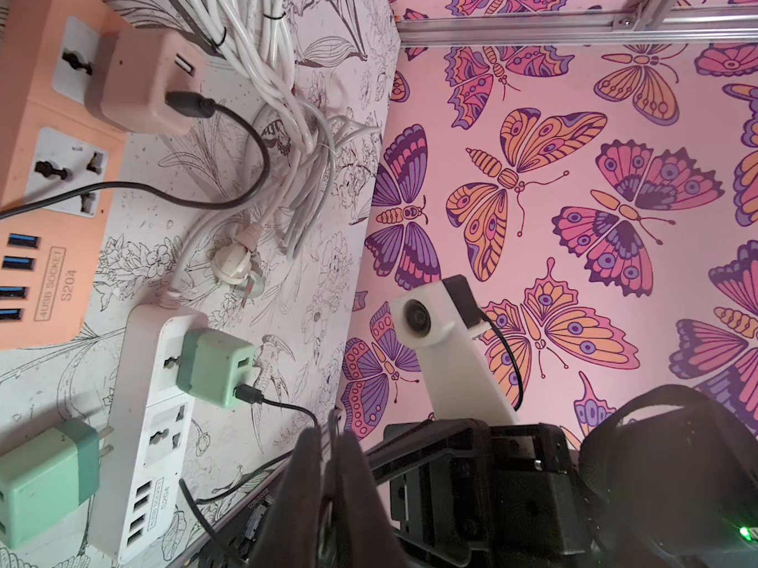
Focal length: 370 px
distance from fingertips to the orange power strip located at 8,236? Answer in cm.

Roughly 16.4 cm

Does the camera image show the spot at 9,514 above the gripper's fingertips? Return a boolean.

False

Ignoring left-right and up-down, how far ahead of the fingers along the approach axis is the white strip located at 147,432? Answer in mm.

Roughly 106 mm

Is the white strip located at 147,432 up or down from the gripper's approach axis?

Down

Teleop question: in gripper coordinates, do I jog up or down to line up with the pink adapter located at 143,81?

Up

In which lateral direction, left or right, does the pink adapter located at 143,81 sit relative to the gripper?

Left

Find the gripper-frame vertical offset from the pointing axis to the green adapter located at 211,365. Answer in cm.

Down 9.9 cm

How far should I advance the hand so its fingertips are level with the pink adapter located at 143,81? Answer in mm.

Roughly 115 mm

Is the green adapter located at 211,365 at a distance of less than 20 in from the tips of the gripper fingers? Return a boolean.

True

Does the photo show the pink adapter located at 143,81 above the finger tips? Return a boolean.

True

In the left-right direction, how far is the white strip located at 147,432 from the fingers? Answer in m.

Left 0.124 m

